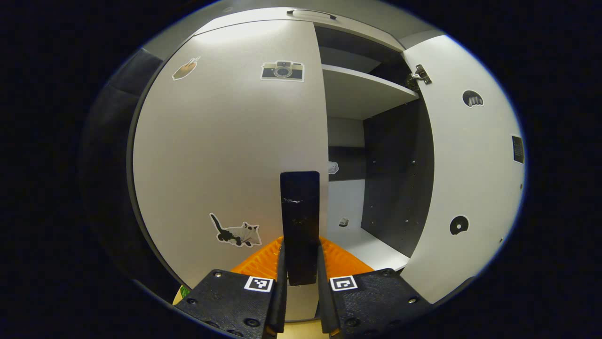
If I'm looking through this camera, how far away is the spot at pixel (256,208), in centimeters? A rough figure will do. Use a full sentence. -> Relative to the camera, the spot at pixel (256,208) sits at a depth of 15 centimeters.
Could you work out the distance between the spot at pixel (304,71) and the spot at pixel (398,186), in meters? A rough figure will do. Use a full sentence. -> Going straight from the spot at pixel (304,71) to the spot at pixel (398,186) covers 0.35 meters.
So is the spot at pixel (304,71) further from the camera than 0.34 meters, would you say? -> No
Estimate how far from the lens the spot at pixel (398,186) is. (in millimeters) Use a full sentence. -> Seen from the camera, the spot at pixel (398,186) lies at a depth of 324 millimeters.
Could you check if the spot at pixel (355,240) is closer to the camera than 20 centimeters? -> No
